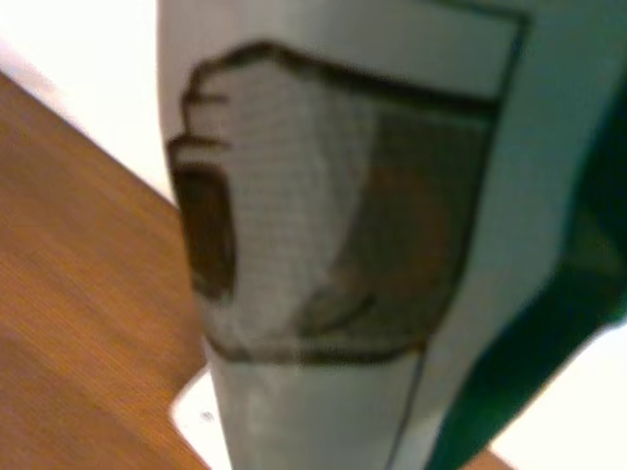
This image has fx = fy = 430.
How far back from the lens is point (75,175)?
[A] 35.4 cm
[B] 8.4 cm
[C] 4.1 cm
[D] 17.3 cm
A
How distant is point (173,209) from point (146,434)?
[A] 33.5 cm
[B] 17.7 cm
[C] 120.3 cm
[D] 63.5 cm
B
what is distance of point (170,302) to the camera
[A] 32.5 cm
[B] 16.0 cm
A
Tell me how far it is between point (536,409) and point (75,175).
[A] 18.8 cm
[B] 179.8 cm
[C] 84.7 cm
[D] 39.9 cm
D
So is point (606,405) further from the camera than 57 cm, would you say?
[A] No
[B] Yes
A
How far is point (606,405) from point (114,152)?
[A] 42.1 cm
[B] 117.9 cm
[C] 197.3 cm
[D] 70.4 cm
A
